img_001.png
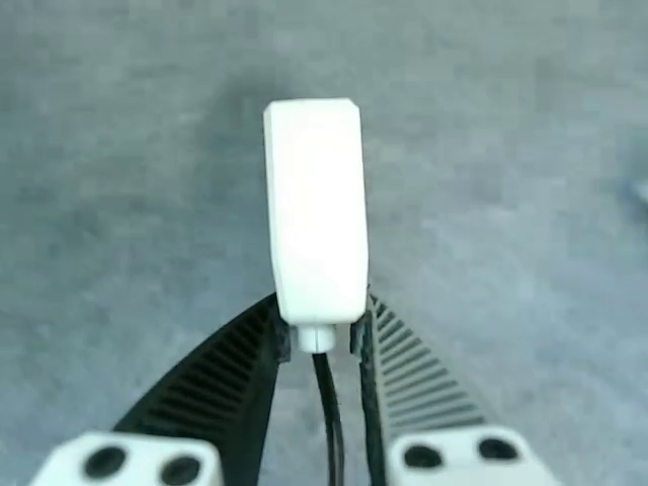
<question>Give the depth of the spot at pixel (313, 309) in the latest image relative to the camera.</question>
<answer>approx. 105 mm</answer>
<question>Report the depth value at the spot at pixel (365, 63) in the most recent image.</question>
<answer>approx. 119 mm</answer>
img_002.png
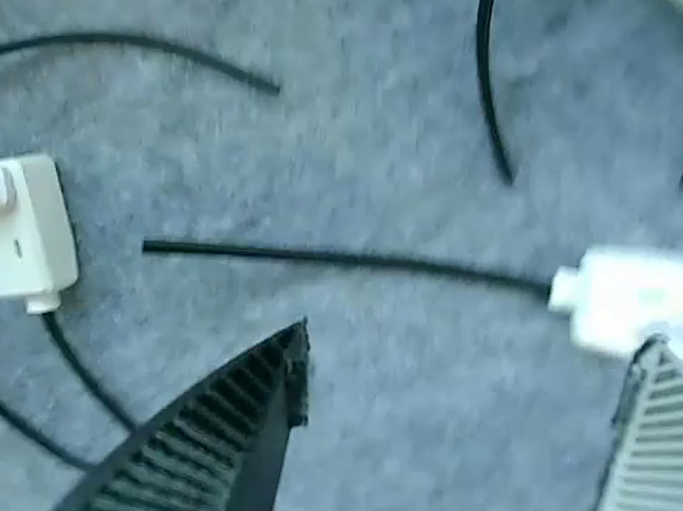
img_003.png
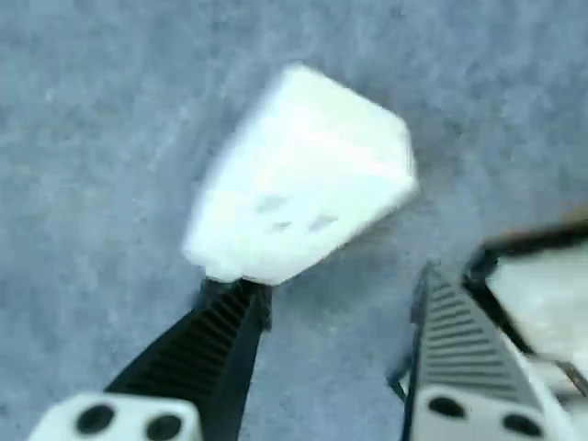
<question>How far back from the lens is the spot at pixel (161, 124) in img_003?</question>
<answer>approx. 99 mm</answer>
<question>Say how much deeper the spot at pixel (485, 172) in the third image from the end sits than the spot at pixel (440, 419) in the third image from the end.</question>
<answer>approx. 39 mm</answer>
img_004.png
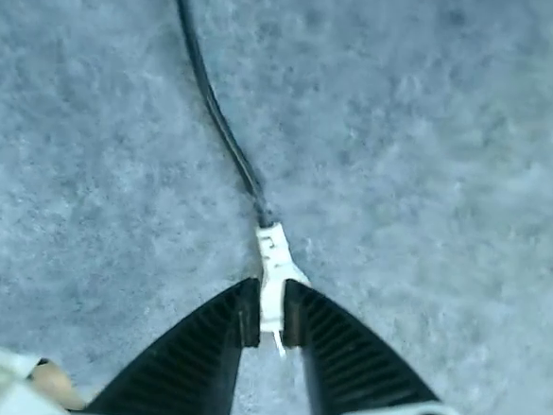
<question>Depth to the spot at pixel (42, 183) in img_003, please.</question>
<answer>approx. 102 mm</answer>
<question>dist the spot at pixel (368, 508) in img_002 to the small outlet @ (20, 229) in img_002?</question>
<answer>approx. 159 mm</answer>
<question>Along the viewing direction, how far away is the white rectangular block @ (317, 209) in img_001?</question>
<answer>approx. 104 mm</answer>
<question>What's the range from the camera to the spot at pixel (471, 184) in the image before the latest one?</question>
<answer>approx. 120 mm</answer>
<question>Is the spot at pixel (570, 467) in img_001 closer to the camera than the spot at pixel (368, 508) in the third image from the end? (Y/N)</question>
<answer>Y</answer>
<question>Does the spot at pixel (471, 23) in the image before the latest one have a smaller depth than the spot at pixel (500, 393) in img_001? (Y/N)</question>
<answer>Y</answer>
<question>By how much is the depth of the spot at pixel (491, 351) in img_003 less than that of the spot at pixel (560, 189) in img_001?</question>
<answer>33 mm</answer>
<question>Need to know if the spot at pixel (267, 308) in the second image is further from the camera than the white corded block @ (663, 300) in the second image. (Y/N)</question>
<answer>Y</answer>
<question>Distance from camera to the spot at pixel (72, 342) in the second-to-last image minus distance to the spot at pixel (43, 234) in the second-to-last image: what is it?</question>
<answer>approx. 21 mm</answer>
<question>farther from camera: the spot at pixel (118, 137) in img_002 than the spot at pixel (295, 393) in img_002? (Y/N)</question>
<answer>Y</answer>
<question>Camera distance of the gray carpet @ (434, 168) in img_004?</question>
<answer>approx. 144 mm</answer>
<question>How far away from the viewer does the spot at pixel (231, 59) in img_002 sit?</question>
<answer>approx. 210 mm</answer>
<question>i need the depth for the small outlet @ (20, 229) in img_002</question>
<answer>approx. 218 mm</answer>
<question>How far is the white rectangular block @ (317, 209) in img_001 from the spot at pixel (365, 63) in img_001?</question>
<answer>approx. 43 mm</answer>
